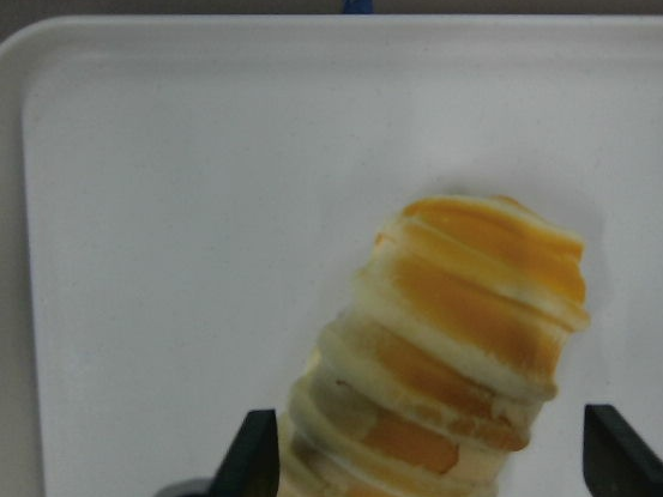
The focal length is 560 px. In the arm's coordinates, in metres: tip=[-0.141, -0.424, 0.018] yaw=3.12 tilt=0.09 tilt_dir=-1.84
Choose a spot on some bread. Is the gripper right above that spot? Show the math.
Bread: pixel (427, 383)
Spot straight below the gripper: (427, 423)
Offset right in the image ≈ -0.001 m
Offset up in the image ≈ 0.017 m
Image right, in the arm's axes = (cos(yaw), sin(yaw)) = (cos(3.12), sin(3.12)) = (-1.000, 0.022)
Image up, in the arm's axes = (-sin(yaw), cos(yaw)) = (-0.022, -1.000)
Move = offset right * image right + offset up * image up = -0.001 * (-1.000, 0.022) + 0.017 * (-0.022, -1.000) = (0.001, -0.017) m
Goal = tip + move = (-0.141, -0.424) + (0.001, -0.017) = (-0.140, -0.441) m
Distance to move = sqrt(0.001^2 + (-0.017)^2) = 0.017 m
Lined up (within 0.02 m)? 0.017 < 0.02, so yes
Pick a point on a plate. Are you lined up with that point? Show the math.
Plate: pixel (220, 163)
Spot straight below the gripper: (427, 423)
Offset right in the image ≈ -0.063 m
Offset up in the image ≈ 0.078 m
Image right, in the arm's axes = (cos(yaw), sin(yaw)) = (cos(3.12), sin(3.12)) = (-1.000, 0.022)
Image up, in the arm's axes = (-sin(yaw), cos(yaw)) = (-0.022, -1.000)
Move = offset right * image right + offset up * image up = -0.063 * (-1.000, 0.022) + 0.078 * (-0.022, -1.000) = (0.061, -0.079) m
Goal = tip + move = (-0.141, -0.424) + (0.061, -0.079) = (-0.080, -0.503) m
Distance to move = sqrt(0.061^2 + (-0.079)^2) = 0.100 m
Lined up (within 0.02 m)? 0.100 >= 0.02, so no
